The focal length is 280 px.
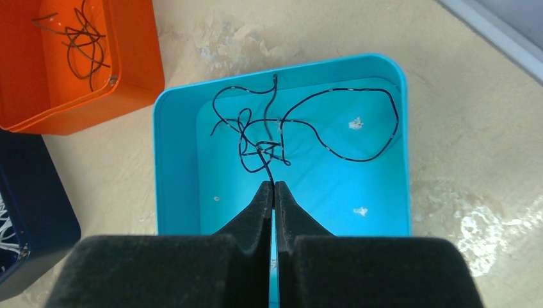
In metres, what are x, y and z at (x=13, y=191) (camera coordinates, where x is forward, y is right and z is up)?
(0.300, -0.287, -0.036)

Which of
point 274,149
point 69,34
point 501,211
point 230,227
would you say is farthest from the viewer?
point 69,34

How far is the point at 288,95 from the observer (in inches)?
9.28

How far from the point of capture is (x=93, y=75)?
324mm

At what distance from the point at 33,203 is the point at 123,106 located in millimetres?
159

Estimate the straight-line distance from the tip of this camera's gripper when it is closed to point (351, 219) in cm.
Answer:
9.6

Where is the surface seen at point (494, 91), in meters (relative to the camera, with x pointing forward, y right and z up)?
(0.185, 0.147, 0.045)

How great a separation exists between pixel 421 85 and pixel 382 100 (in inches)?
1.11

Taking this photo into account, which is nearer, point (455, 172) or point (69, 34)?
point (455, 172)

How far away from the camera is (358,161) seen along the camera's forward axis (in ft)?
0.703

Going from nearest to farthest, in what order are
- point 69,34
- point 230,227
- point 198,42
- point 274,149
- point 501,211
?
1. point 230,227
2. point 501,211
3. point 274,149
4. point 198,42
5. point 69,34

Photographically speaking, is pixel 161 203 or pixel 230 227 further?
pixel 161 203

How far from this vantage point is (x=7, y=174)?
1.002 ft

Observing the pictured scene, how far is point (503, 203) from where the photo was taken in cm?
18.4

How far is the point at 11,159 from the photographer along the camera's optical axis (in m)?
0.318

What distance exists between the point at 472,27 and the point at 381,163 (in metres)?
0.112

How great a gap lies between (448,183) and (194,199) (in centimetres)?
21.0

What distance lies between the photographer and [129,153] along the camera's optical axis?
0.306m

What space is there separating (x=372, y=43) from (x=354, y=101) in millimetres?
46

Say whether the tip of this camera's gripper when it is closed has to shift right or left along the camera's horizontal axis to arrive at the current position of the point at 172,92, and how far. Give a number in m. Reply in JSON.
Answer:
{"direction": "left", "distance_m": 0.078}

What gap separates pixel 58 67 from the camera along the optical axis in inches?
13.62

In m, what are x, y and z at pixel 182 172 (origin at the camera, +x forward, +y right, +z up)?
(0.245, -0.083, -0.013)

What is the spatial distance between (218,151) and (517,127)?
0.228 metres

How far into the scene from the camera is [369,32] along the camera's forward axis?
21.5 centimetres

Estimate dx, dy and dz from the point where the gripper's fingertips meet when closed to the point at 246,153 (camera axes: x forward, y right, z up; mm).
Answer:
(101, -26, 20)

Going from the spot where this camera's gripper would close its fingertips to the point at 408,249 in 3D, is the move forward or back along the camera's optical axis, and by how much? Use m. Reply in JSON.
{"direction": "back", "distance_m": 0.116}
